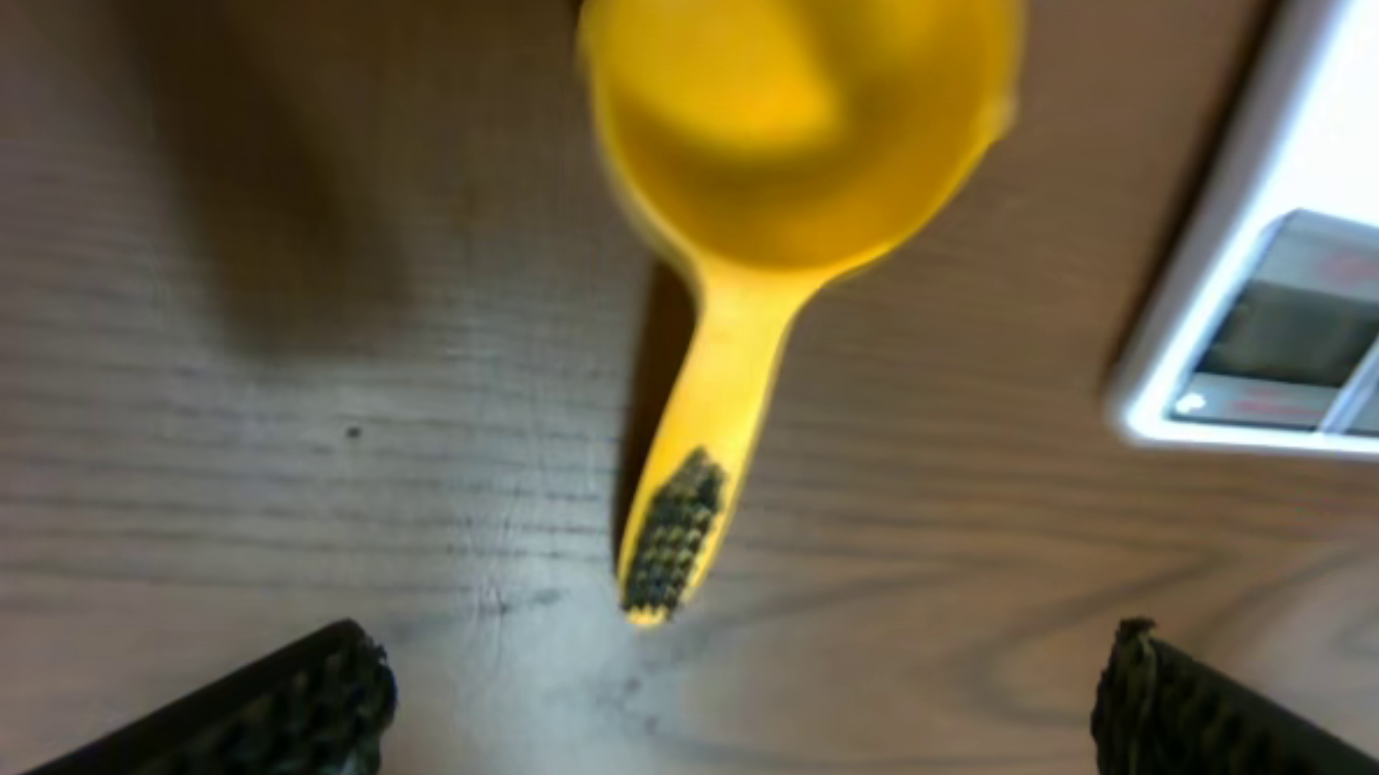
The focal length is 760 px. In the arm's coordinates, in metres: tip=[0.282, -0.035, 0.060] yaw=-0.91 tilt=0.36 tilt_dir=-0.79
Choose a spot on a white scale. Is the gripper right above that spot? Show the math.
White scale: at (1312, 340)
Spot straight below the gripper: (622, 436)
Error right in the image ≈ 0.173 m
Error up in the image ≈ 0.010 m
Image right, in the arm's axes = (cos(yaw), sin(yaw)) = (cos(-0.91), sin(-0.91)) = (0.614, -0.790)
Image up, in the arm's axes = (-sin(yaw), cos(yaw)) = (0.790, 0.614)
Move = error right × image right + error up × image up = 0.173 × (0.614, -0.790) + 0.010 × (0.790, 0.614) = (0.114, -0.131) m
Goal = tip + move = (0.282, -0.035) + (0.114, -0.131) = (0.396, -0.166) m
Length of the move = √(0.114² + (-0.131)²) = 0.174 m
Lined up (within 0.02 m)? 0.174 ≥ 0.02, so no
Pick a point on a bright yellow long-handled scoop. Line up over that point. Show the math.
Bright yellow long-handled scoop: at (804, 108)
Spot straight below the gripper: (622, 436)
Error right in the image ≈ 0.037 m
Error up in the image ≈ 0.064 m
Image right, in the arm's axes = (cos(yaw), sin(yaw)) = (cos(-0.91), sin(-0.91)) = (0.614, -0.790)
Image up, in the arm's axes = (-sin(yaw), cos(yaw)) = (0.790, 0.614)
Move = error right × image right + error up × image up = 0.037 × (0.614, -0.790) + 0.064 × (0.790, 0.614) = (0.073, 0.010) m
Goal = tip + move = (0.282, -0.035) + (0.073, 0.010) = (0.355, -0.025) m
Length of the move = √(0.073² + 0.010²) = 0.074 m
Already lined up (within 0.02 m)? 0.074 ≥ 0.02, so no
